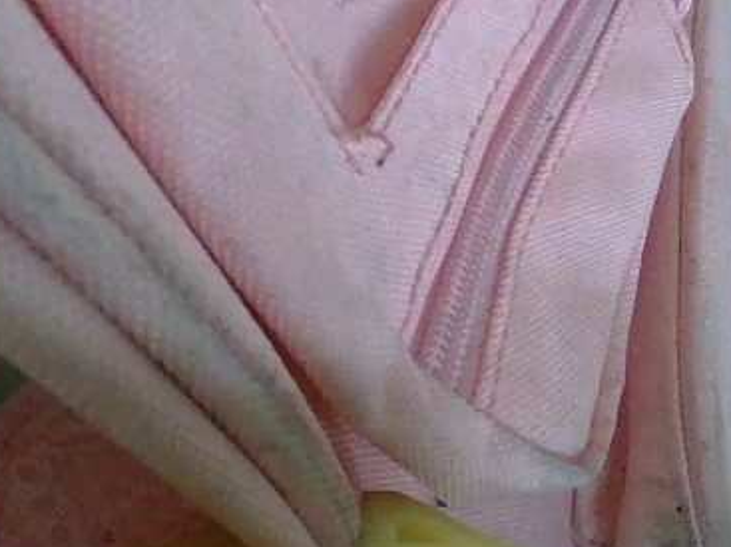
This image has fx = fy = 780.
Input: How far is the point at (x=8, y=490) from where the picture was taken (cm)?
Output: 7.2 cm.
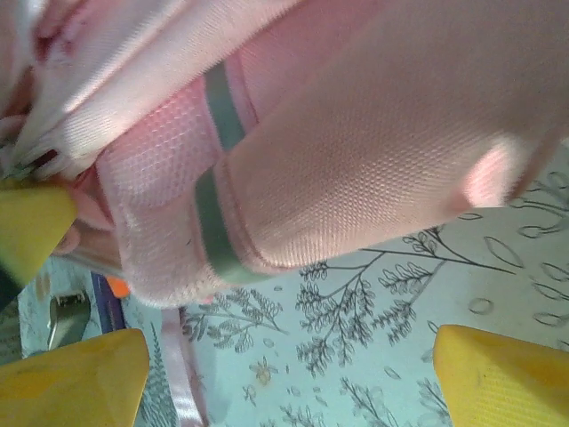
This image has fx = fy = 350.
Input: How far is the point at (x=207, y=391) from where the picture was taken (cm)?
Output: 19.7 cm.
